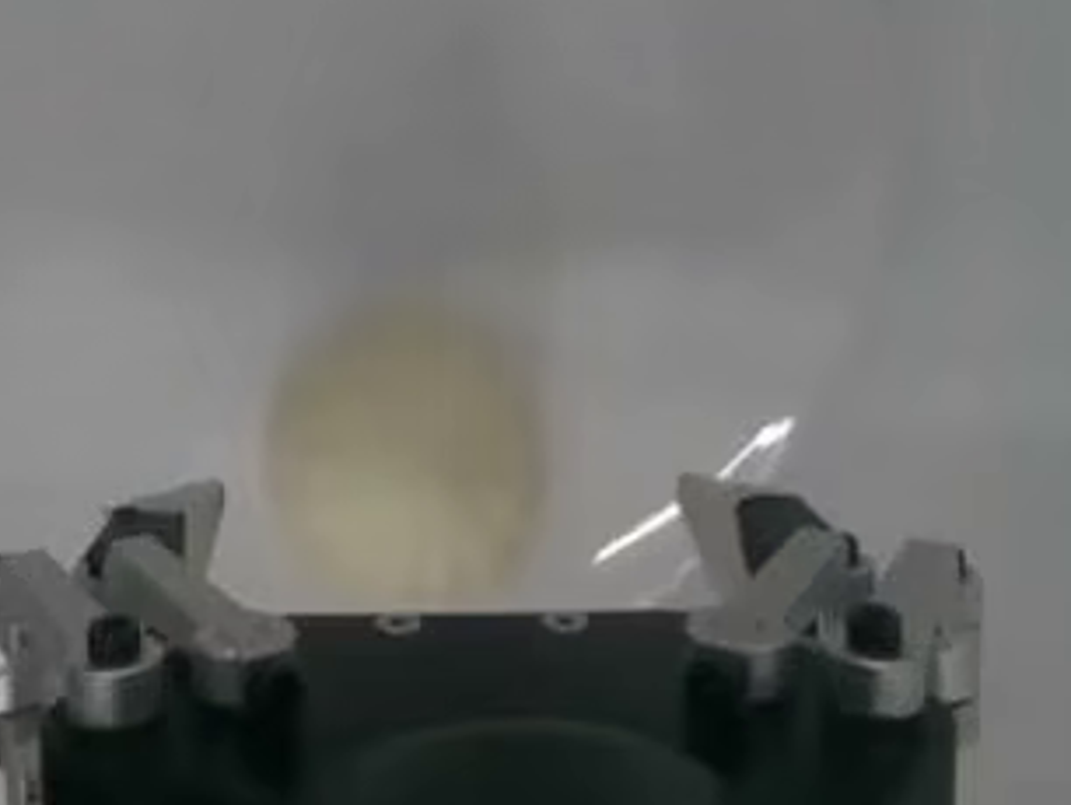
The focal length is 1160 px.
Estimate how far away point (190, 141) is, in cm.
31.4
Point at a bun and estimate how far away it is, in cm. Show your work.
Location: (400, 449)
Endpoints: (264, 451), (547, 451)
Size in pixels = 547 - 264 = 283 px
True size ≈ 8.5 cm
Depth = focal length * true size / size in pixels = 1160 * 8.5 / 283 = 34.8 cm
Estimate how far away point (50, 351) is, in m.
0.311
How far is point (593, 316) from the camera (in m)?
0.348
